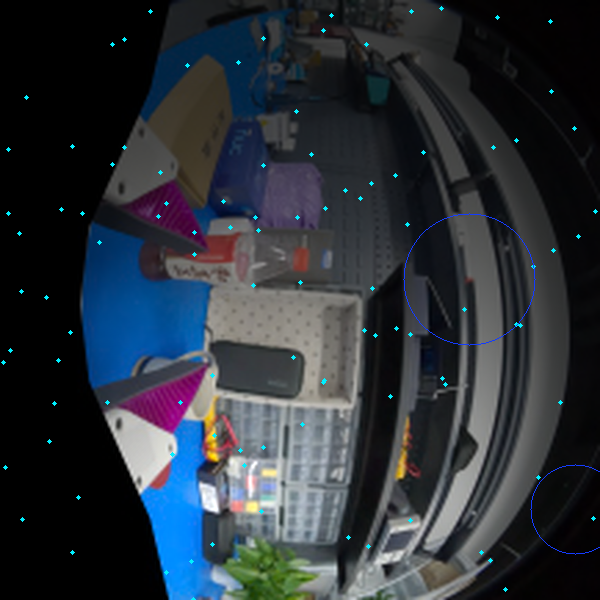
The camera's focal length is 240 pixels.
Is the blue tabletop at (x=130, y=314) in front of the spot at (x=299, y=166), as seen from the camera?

yes

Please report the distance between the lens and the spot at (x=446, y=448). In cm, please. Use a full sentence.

The distance from the camera to the spot at (x=446, y=448) is 48.9 centimetres.

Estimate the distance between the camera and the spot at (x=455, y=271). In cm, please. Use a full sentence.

The range from the camera to the spot at (x=455, y=271) is 60.8 centimetres.

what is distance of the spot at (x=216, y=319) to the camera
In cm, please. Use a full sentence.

Looking through the camera, the spot at (x=216, y=319) is about 56.3 centimetres away.

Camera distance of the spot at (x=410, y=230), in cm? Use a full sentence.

The distance from the camera to the spot at (x=410, y=230) is 85.0 centimetres.

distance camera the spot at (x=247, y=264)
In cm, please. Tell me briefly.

The spot at (x=247, y=264) is at a depth of 26.0 centimetres.

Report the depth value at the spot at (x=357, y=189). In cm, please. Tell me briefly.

The depth of the spot at (x=357, y=189) is 90.4 centimetres.

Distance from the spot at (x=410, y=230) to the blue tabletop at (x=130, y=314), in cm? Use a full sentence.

The actual distance between the blue tabletop at (x=130, y=314) and the spot at (x=410, y=230) is close to 92.7 centimetres.

